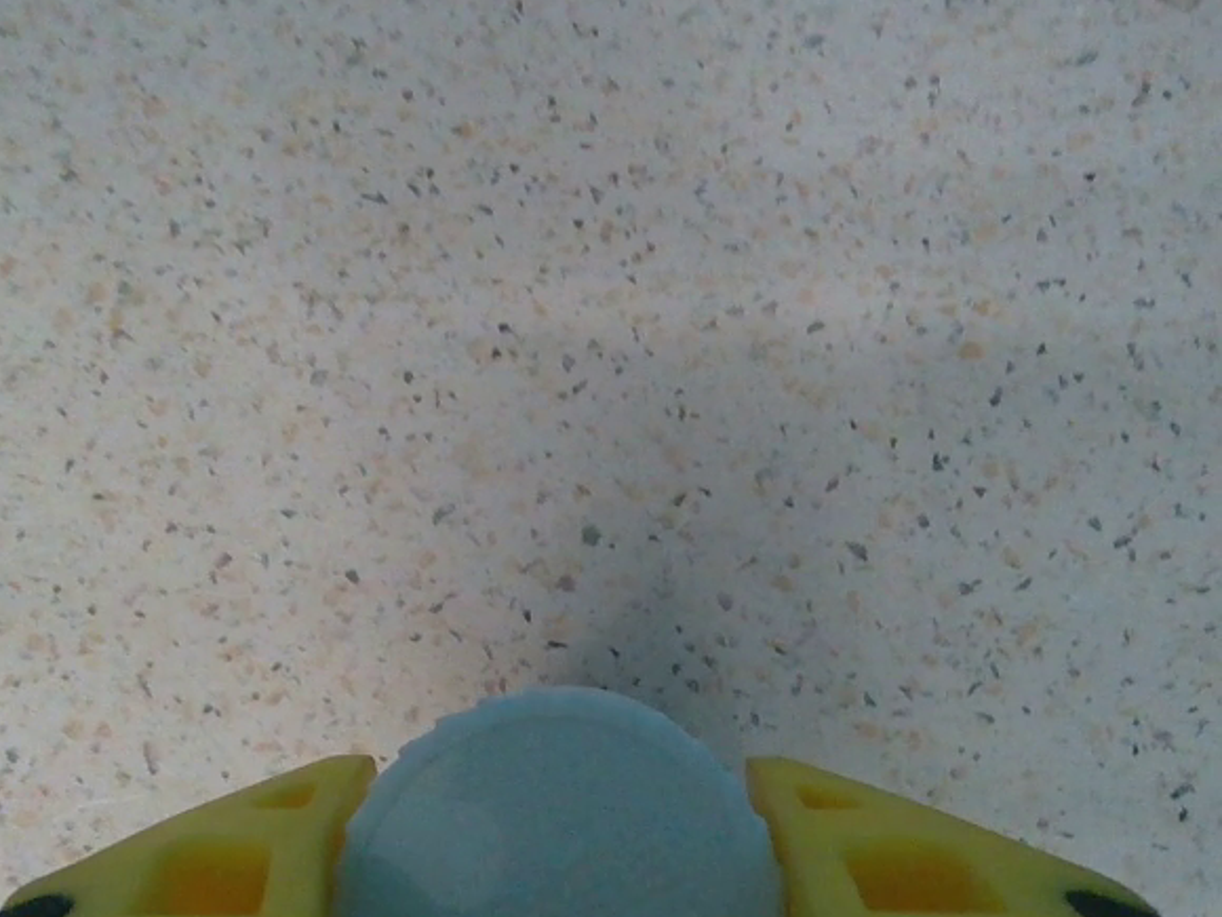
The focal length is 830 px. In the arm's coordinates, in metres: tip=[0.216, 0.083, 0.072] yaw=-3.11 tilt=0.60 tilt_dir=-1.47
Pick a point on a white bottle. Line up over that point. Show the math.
White bottle: pixel (559, 852)
Spot straight below the gripper: (563, 808)
Offset right in the image ≈ 0.000 m
Offset up in the image ≈ 0.001 m
Image right, in the arm's axes = (cos(yaw), sin(yaw)) = (cos(-3.11), sin(-3.11)) = (-1.000, -0.032)
Image up, in the arm's axes = (-sin(yaw), cos(yaw)) = (0.032, -1.000)
Move = offset right × image right + offset up × image up = 0.000 × (-1.000, -0.032) + 0.001 × (0.032, -1.000) = (0.000, -0.001) m
New position = tip + move = (0.216, 0.083) + (0.000, -0.001) = (0.216, 0.082) m
Distance to move = √(0.000² + (-0.001)²) = 0.001 m
Lined up to begin with (within 0.02 m)? 0.001 < 0.02, so yes
